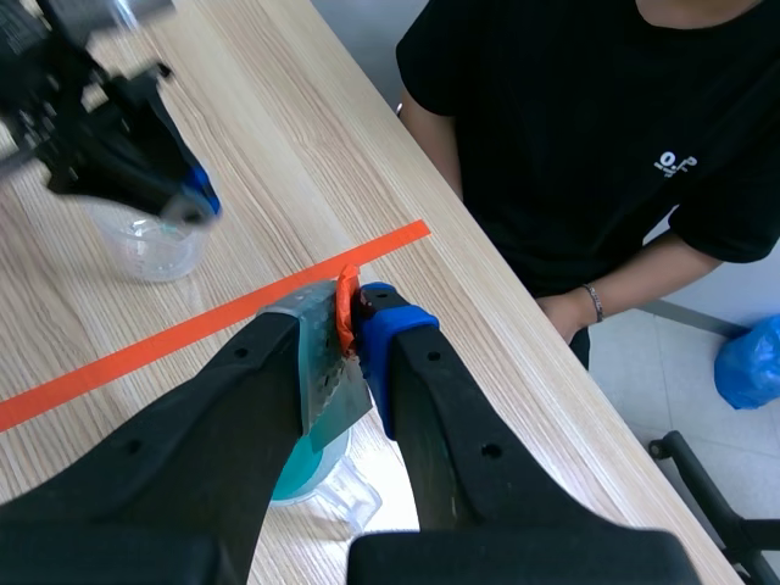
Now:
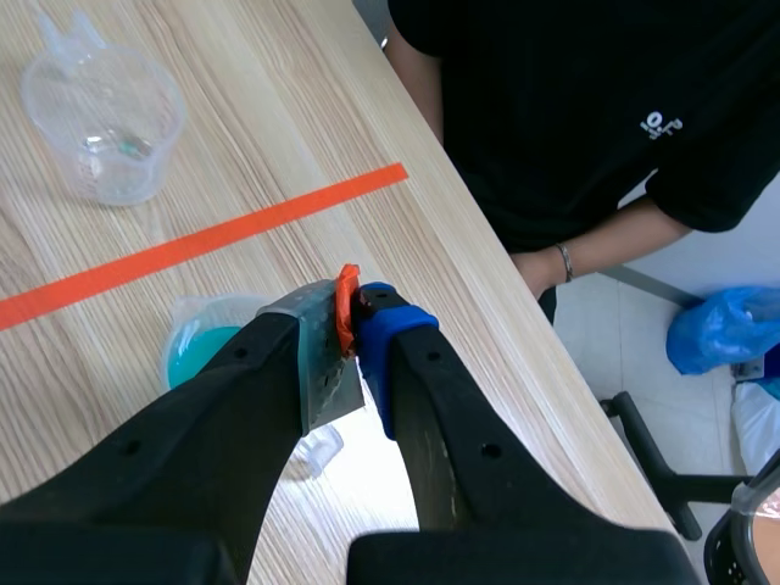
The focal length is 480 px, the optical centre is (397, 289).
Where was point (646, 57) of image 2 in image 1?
[650, 102]
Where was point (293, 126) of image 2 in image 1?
[318, 194]
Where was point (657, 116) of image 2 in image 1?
[670, 155]
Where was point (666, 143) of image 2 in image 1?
[682, 179]
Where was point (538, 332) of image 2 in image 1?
[570, 374]
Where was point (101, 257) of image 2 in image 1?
[147, 330]
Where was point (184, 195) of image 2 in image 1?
[221, 267]
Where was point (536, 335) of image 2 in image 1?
[570, 378]
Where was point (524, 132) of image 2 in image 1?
[540, 180]
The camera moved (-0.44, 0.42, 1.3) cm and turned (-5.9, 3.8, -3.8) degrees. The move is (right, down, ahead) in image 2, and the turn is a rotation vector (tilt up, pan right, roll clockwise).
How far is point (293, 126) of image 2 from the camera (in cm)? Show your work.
Same point in image 1: (318, 194)
Lens distortion: small
Corrected for the turn = (318, 194) rotated by (5.9, -3.8, 3.8) degrees = (291, 133)
Parallax in y = 133 - 126 = 7 px, too small to triangulate
Depth ~ 46.7 cm
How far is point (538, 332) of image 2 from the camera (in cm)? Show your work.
Same point in image 1: (570, 374)
Lens distortion: small
Corrected for the turn = (570, 374) rotated by (5.9, -3.8, 3.8) degrees = (529, 332)
Parallax in x = 529 - 538 = -9 px, too small to triangulate
Depth ~ 51.6 cm
